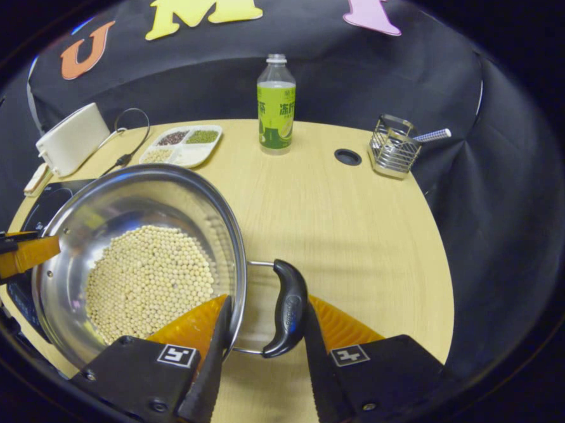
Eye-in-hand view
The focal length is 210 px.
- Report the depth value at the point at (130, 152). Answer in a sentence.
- In camera coordinates, the point at (130, 152) has a depth of 14.8 inches.
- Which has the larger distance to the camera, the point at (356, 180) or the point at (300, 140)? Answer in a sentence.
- In this photo, of the point at (356, 180) and the point at (300, 140), the more distant one is the point at (300, 140).
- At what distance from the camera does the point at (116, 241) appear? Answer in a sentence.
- The point at (116, 241) appears at a camera distance of 8.0 inches.
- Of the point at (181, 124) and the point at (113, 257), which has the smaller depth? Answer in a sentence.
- Comparing the point at (181, 124) with the point at (113, 257), the nearer to the camera is the point at (113, 257).
